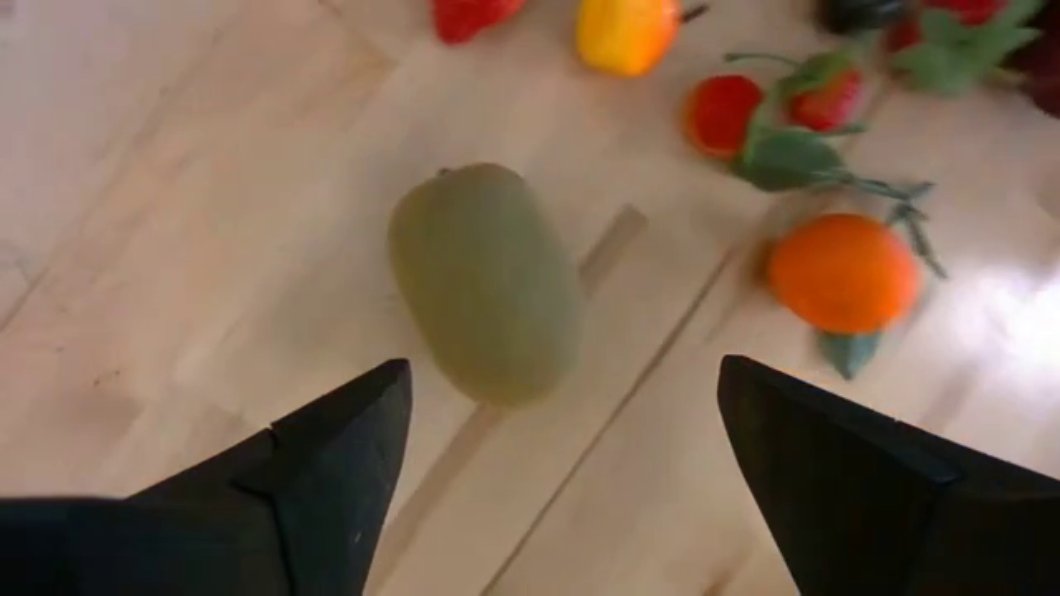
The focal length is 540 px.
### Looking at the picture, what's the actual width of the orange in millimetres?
About 44 mm

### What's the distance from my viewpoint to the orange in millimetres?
About 170 mm

